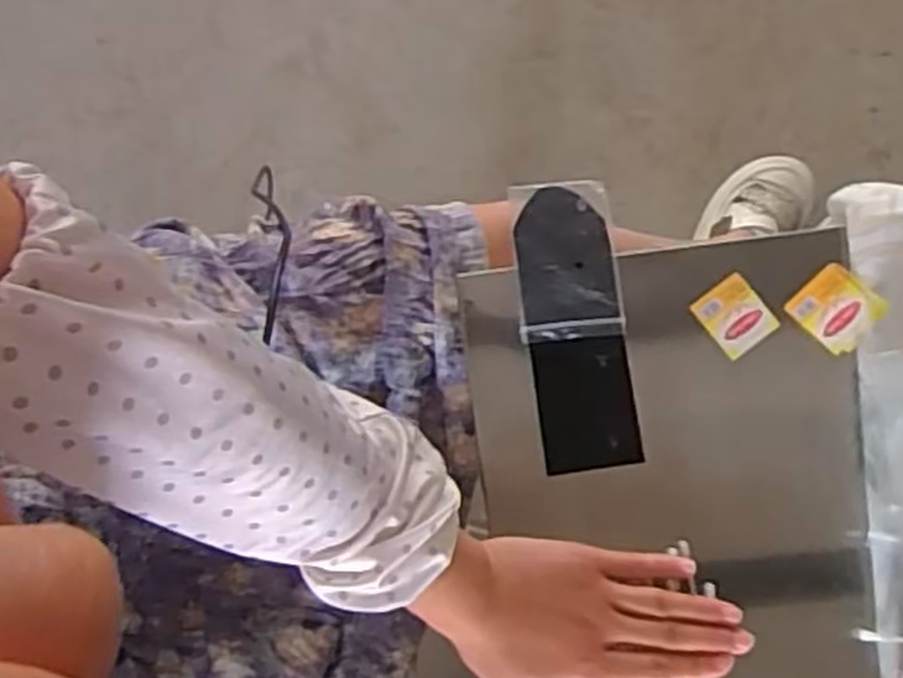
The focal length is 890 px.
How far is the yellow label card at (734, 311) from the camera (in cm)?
56.8
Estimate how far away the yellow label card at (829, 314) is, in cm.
56.2
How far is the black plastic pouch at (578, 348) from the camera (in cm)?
56.5
